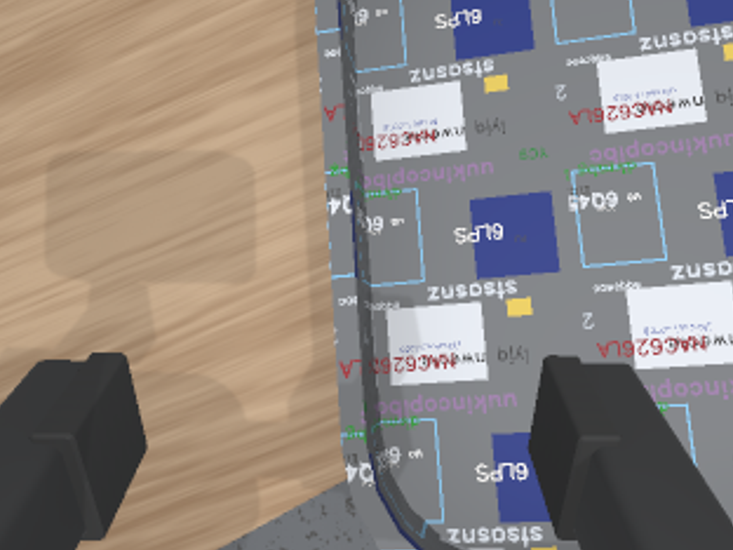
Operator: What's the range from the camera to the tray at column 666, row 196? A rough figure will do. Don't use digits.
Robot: eight inches
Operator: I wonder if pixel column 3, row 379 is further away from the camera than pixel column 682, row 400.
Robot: yes
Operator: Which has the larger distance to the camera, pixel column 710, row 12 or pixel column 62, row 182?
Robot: pixel column 62, row 182
